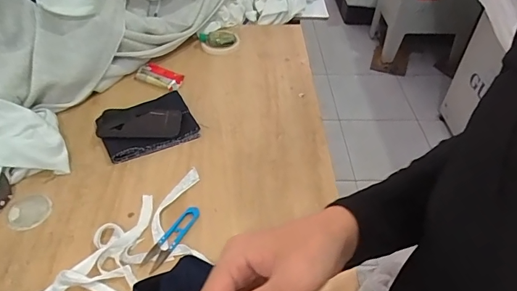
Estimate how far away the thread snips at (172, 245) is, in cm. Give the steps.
Edge pixels: (200, 211), (150, 270)
True size ≈ 11.6 cm
Size in the image = √((200 - 150)² + (270 - 211)²) = 77 px
Focal length ≈ 400 px
Depth = focal length × true size / size in the image = 400 × 11.6 / 77 = 60.3 cm
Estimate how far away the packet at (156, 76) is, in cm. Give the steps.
Edge pixels: (138, 69), (182, 83)
True size ≈ 9.9 cm
Size in the image = √((182 - 138)² + (83 - 69)²) = 46 px
Depth = focal length × true size / size in the image = 400 × 9.9 / 46 = 86.1 cm
